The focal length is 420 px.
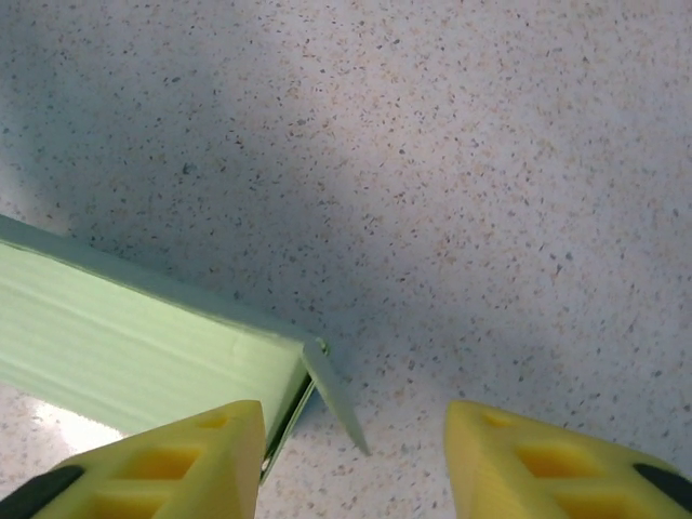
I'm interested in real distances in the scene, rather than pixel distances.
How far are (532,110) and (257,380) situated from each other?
0.23 meters

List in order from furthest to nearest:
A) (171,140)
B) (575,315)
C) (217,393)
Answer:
(171,140) → (575,315) → (217,393)

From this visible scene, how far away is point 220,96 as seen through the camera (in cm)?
26.0

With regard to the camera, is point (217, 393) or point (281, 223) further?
point (281, 223)

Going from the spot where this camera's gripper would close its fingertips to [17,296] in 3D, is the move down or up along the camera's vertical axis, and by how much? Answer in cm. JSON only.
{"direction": "up", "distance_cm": 2.5}

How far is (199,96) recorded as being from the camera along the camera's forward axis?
10.23 inches

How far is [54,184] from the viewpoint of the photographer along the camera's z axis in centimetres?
24.3

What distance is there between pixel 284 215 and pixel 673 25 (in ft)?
0.92

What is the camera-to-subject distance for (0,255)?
0.12m

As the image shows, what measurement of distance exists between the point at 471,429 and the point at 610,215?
0.21m

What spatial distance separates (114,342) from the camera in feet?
0.39

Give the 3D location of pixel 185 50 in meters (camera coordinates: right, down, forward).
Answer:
(-0.104, -0.137, 0.269)

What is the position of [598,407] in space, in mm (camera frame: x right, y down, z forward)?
(125, 72, 209)

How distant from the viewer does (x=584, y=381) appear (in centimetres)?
21.3

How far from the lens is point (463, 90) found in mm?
261

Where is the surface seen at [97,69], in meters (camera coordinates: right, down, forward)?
(-0.158, -0.123, 0.265)

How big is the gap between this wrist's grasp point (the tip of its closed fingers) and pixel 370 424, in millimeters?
123

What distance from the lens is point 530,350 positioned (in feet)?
0.71

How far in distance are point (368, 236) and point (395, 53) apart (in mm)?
125

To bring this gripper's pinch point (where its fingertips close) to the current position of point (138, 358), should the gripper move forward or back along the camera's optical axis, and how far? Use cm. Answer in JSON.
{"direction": "forward", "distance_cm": 2.6}

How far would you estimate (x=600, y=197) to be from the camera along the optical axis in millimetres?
241

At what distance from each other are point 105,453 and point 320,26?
27.9 cm

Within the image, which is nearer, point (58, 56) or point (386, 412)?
point (386, 412)

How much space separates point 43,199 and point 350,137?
18.1 centimetres

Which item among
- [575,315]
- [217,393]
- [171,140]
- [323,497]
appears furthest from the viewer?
[171,140]

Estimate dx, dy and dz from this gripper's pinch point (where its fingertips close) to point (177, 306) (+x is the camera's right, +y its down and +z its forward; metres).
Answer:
(-0.048, -0.023, 0.023)
